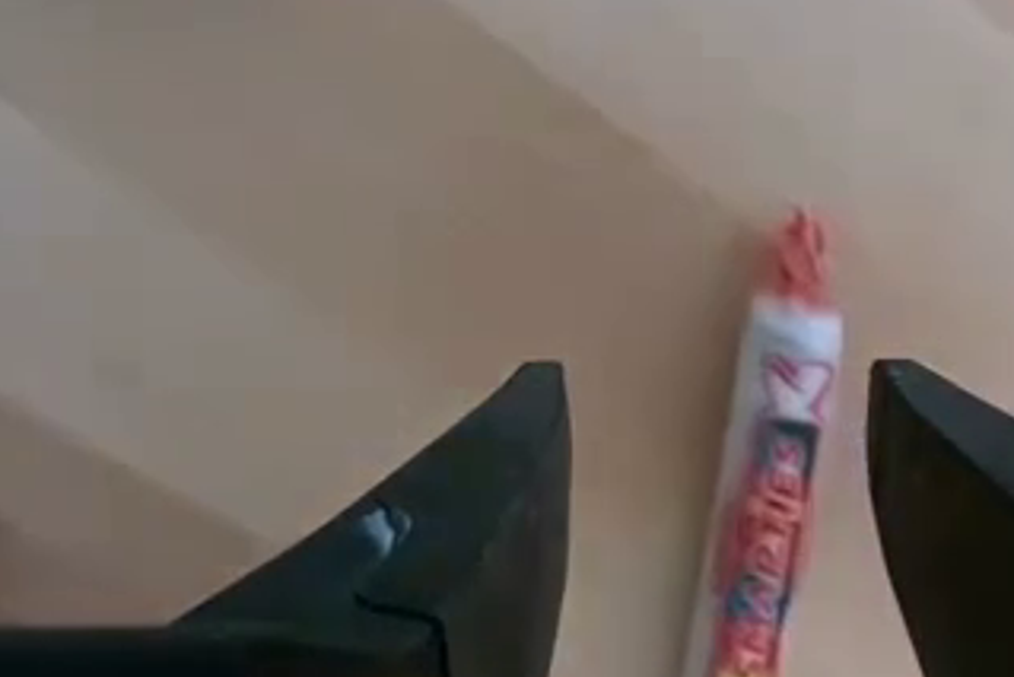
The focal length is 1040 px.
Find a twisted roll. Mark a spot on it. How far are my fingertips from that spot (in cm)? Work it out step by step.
Where the fingertips would meet: pixel (745, 418), depth ≈ 10.9 cm
Twisted roll: pixel (767, 510), depth ≈ 13.7 cm
Forward = object depth - fingertip depth = 13.7 - 10.9 = 2.8 cm
Right of the fingertips ≈ 0.6 cm
Down from the fingertips ≈ 1.7 cm
Distance = sqrt(forward^2 + right^2 + down^2) = sqrt(2.8^2 + 0.6^2 + 1.7^2) = 3.3 cm
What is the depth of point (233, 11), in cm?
13.6
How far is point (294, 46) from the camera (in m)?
0.137
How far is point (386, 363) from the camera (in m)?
0.139
